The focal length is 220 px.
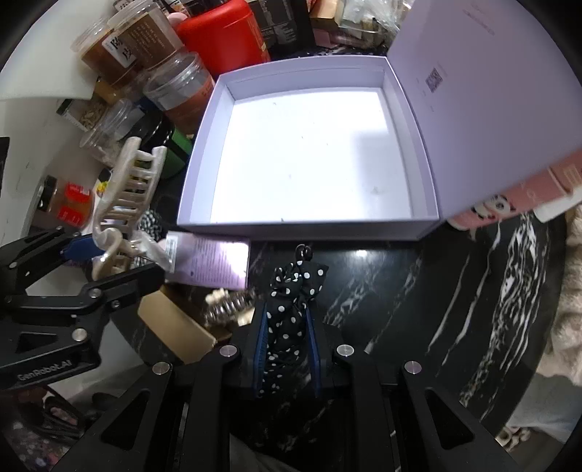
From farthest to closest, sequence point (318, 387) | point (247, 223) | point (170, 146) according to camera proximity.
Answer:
point (170, 146) → point (247, 223) → point (318, 387)

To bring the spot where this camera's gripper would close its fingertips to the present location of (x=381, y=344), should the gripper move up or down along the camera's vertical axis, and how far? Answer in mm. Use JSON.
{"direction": "down", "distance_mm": 52}

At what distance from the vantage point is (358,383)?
0.197 feet

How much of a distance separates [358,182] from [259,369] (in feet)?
0.635

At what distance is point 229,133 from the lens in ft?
0.829

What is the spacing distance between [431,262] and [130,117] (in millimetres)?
401

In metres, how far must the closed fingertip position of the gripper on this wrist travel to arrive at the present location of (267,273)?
0.090

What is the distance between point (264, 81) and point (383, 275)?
0.276 metres

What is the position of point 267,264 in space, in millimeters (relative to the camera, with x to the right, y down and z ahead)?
(-19, 14, 217)

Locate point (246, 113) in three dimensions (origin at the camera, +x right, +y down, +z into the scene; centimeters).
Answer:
(-5.4, -18.1, 25.3)

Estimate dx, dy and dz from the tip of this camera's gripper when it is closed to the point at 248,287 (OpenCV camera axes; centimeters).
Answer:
(-3.9, 0.1, 8.4)

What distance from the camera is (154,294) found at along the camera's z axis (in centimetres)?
20.0

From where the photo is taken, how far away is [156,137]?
0.203 meters

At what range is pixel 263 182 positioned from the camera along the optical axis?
23.3 cm

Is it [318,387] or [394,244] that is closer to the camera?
[318,387]

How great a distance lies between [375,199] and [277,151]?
4.72 inches

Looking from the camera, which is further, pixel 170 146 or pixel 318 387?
pixel 170 146

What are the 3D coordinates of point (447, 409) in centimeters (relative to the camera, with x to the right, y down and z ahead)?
(4.9, 4.9, 4.2)

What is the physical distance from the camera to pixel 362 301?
192 millimetres

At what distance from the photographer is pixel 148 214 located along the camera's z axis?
0.227m

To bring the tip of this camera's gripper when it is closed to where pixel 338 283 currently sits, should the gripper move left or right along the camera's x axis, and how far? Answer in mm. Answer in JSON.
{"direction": "right", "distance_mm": 46}

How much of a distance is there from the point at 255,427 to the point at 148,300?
184mm

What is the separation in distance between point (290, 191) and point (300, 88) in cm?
15.8

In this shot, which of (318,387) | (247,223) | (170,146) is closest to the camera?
(318,387)

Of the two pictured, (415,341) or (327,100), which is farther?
(327,100)

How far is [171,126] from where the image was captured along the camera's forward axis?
0.704ft

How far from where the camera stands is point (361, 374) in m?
0.064
